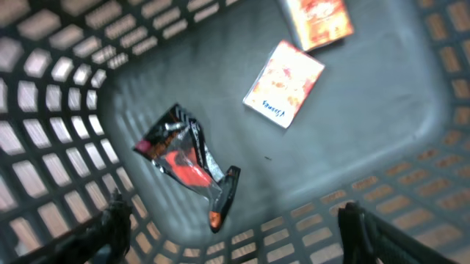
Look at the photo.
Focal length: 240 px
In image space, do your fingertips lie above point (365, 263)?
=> Yes.
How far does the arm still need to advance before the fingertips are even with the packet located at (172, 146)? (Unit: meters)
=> 0.160 meters in the pointing direction.
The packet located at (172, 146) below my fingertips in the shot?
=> No.
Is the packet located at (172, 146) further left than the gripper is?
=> Yes.
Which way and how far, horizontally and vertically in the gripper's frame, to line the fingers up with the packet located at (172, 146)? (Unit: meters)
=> Shift 0.070 meters left and 0.058 meters down.
